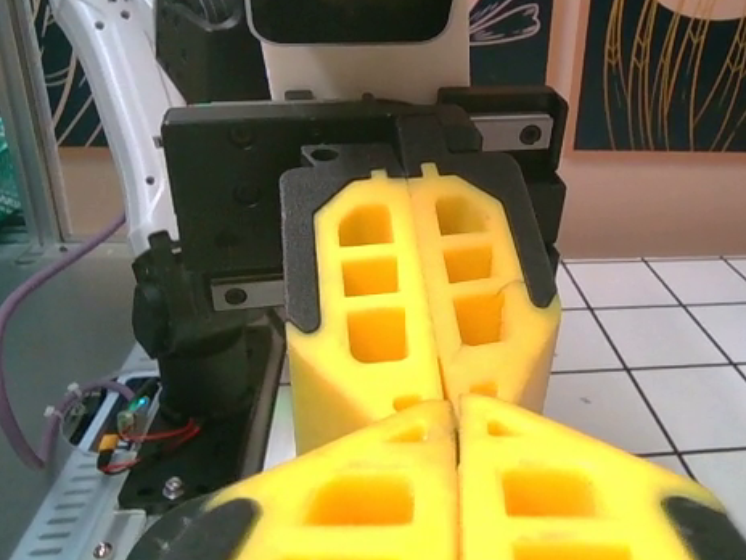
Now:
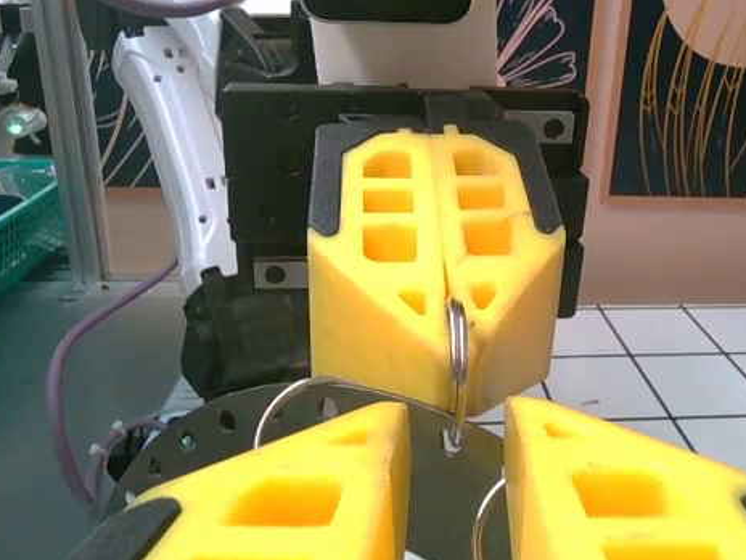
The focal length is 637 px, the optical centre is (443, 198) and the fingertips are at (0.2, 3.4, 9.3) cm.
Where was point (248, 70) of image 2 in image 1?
[187, 15]
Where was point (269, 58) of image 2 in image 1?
[210, 0]
